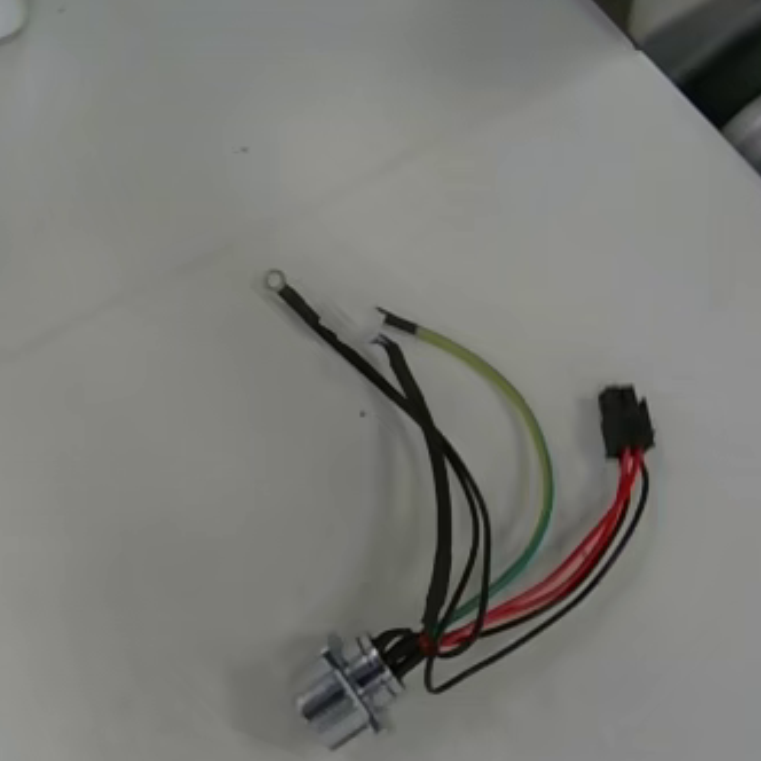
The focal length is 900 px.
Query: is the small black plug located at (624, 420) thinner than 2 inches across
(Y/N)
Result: Y
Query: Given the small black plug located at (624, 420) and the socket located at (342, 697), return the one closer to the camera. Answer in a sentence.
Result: It looks like the socket is nearer.
